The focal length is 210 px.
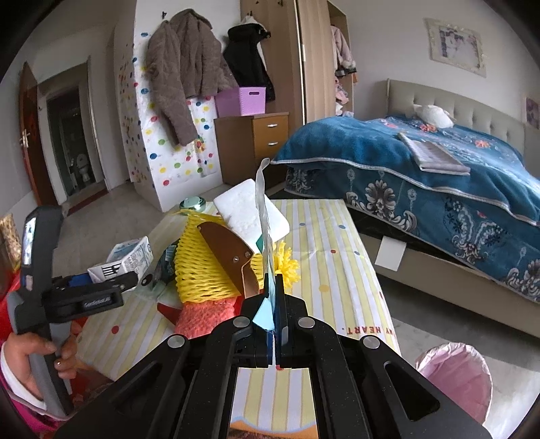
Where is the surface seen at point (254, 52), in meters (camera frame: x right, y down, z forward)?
(-0.146, -1.388, 1.185)

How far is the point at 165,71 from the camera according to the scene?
0.882 meters

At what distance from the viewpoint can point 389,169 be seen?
0.416 m

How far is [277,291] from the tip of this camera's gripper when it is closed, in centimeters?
2.7

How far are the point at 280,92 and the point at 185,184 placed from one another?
1036 millimetres

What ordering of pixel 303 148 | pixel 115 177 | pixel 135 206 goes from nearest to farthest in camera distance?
pixel 303 148
pixel 135 206
pixel 115 177

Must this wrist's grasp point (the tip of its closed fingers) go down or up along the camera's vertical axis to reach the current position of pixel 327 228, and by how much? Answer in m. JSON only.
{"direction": "up", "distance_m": 0.040}

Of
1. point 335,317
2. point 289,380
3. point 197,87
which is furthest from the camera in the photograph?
point 197,87

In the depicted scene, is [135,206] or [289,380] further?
[135,206]

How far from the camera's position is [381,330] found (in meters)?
0.211

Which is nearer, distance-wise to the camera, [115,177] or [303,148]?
[303,148]

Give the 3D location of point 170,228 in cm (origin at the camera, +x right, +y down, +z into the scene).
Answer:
(-22.8, -0.3, 42.5)

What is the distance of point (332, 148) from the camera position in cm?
47.9

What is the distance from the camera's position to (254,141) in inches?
51.80

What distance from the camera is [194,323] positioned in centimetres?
20.4

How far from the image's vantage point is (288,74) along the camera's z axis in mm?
1245

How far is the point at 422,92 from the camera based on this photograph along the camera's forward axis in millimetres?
1385

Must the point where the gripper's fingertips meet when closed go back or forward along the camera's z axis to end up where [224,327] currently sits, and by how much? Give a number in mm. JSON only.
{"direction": "back", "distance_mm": 53}

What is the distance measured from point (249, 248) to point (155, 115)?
1.384 metres

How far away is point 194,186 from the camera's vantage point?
1547 mm

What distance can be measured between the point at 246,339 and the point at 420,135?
1.174 meters

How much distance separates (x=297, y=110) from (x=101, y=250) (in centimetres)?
175.5

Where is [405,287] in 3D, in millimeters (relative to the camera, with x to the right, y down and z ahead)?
(549, 240, 716)

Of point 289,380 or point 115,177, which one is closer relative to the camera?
point 289,380

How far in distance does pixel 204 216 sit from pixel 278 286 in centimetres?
23.9

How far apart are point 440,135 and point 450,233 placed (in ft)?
4.756

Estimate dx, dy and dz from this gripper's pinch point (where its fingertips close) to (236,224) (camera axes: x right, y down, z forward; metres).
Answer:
(-0.048, -0.043, 0.131)
